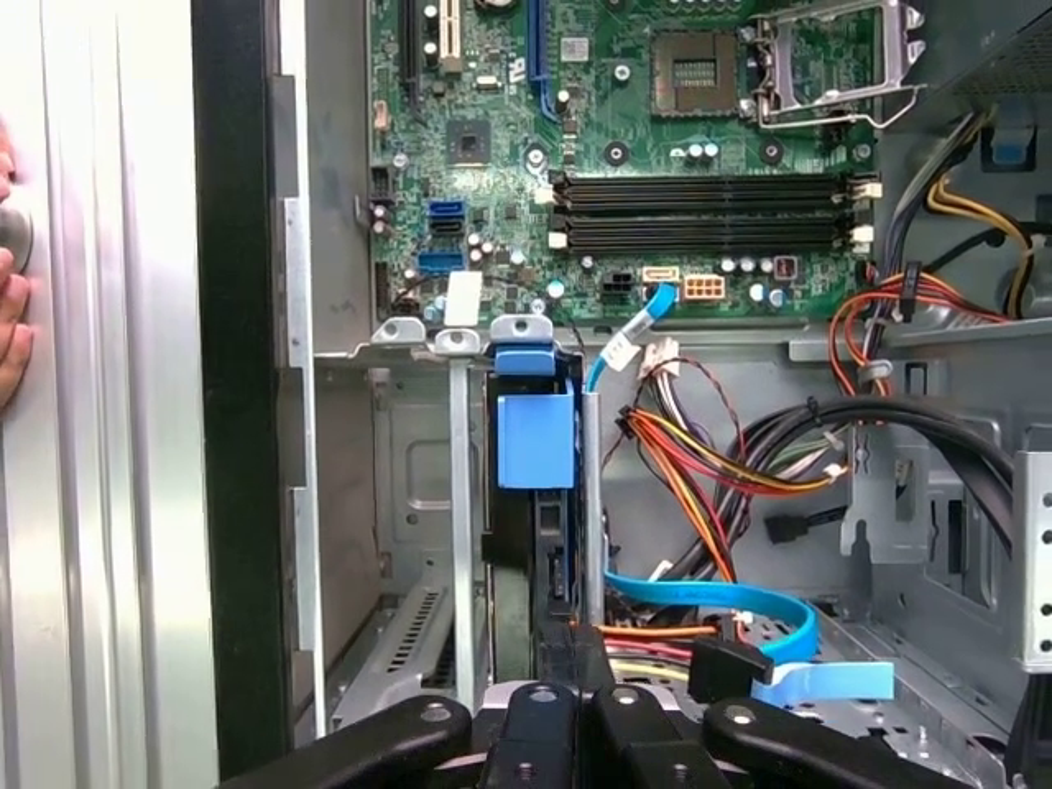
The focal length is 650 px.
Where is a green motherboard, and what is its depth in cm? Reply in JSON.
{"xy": [571, 152], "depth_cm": 31.5}
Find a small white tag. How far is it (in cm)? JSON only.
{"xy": [466, 283], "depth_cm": 26.3}
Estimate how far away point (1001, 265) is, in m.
0.32
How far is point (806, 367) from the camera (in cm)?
32.8
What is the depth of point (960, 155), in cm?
29.2
